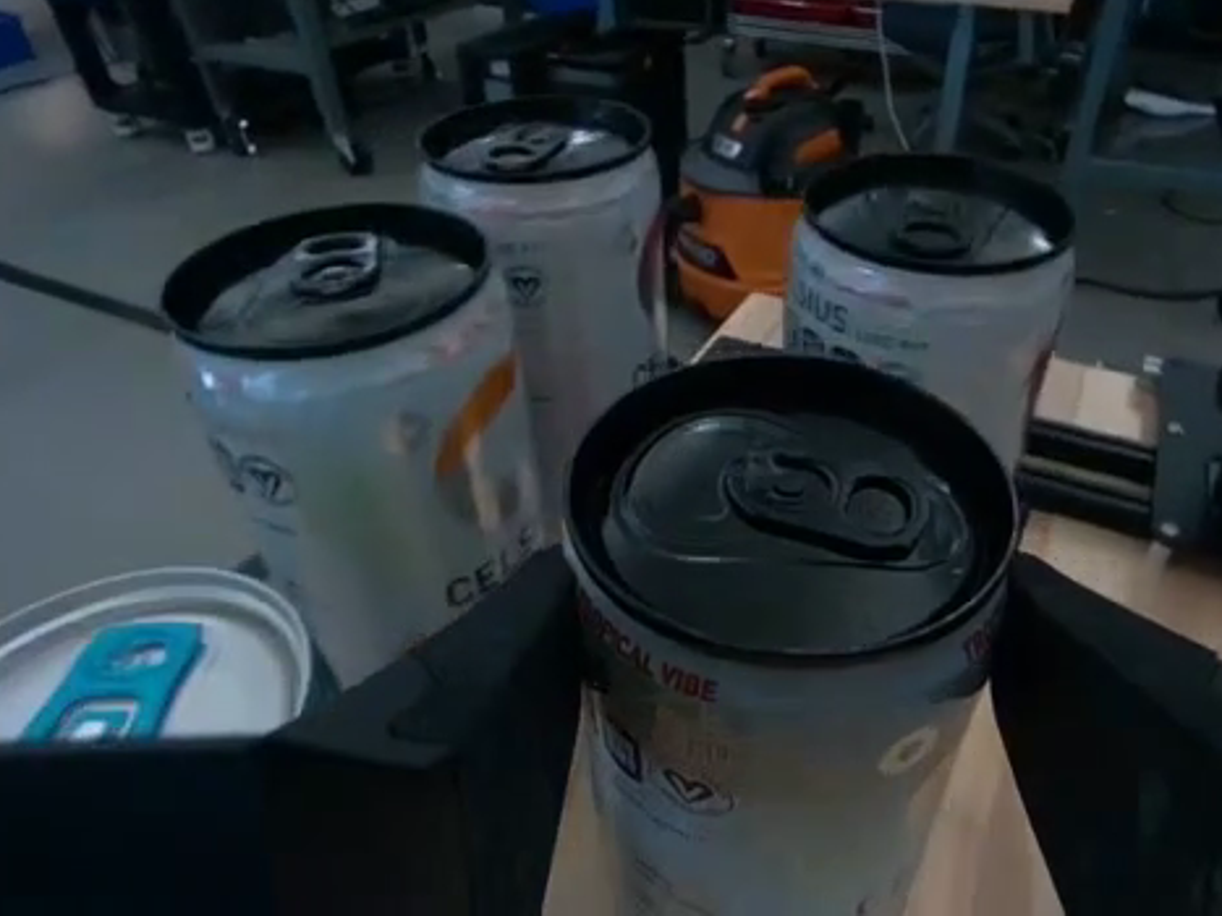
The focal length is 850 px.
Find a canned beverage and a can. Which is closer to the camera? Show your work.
Canned beverage: at (972, 289), depth ≈ 18.3 cm
Can: at (338, 310), depth ≈ 13.4 cm
Compare the depths: 13.4 < 18.3
Closer: can
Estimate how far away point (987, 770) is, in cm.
40.0
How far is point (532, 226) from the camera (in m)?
0.185
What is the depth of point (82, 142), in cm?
339.0
